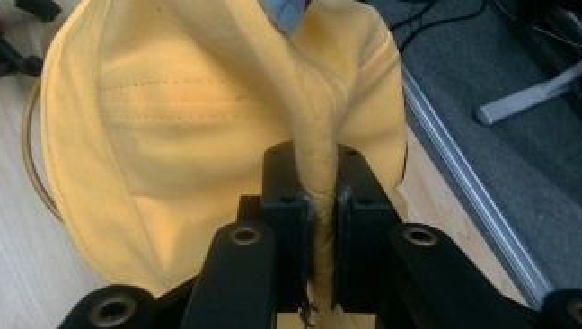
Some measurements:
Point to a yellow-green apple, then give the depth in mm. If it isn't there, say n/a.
n/a

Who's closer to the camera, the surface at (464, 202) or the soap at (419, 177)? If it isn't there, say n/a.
n/a

